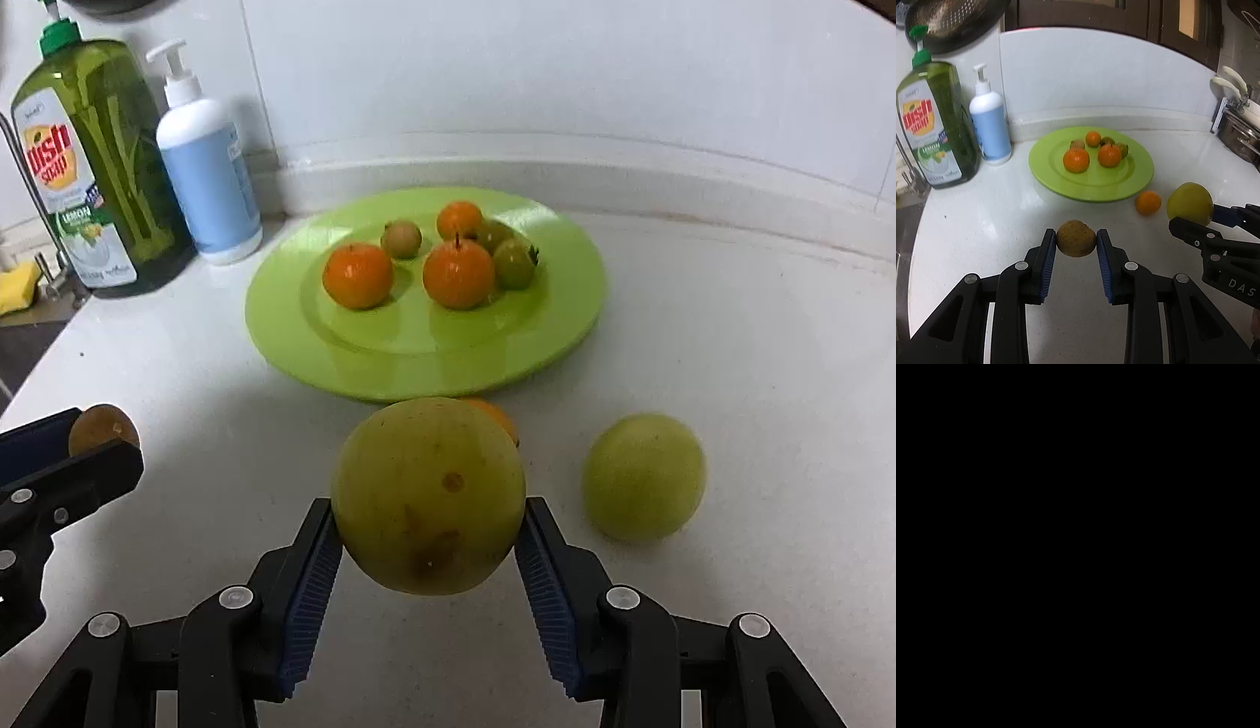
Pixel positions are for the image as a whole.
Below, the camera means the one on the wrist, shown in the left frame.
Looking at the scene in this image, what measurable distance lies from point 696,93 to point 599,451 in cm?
31.0

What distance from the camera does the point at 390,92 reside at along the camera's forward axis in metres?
0.32

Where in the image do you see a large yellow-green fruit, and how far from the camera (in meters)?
[428,495], 0.093 meters

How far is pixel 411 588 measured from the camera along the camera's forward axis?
0.320ft

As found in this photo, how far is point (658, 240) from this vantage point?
1.085 feet

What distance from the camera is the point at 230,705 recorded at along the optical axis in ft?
0.15

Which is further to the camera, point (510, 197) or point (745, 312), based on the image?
point (510, 197)

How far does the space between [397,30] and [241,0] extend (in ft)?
0.44

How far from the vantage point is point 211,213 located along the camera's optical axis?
1.006 feet

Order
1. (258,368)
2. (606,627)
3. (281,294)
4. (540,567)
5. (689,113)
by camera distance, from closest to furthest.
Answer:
(606,627) < (540,567) < (258,368) < (281,294) < (689,113)

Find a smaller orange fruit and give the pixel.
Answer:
(459, 220)

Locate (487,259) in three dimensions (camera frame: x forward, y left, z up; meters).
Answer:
(0.256, -0.023, 0.059)

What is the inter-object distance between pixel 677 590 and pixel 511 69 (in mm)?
347

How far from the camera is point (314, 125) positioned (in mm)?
346

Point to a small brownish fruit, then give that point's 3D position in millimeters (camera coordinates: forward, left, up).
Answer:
(401,238), at (299, 30, 83)

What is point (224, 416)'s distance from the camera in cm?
22.9

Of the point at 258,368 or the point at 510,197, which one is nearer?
the point at 258,368

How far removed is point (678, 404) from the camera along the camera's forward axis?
217mm

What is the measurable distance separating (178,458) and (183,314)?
136 millimetres

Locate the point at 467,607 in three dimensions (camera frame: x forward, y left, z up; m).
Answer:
(0.156, -0.008, -0.090)
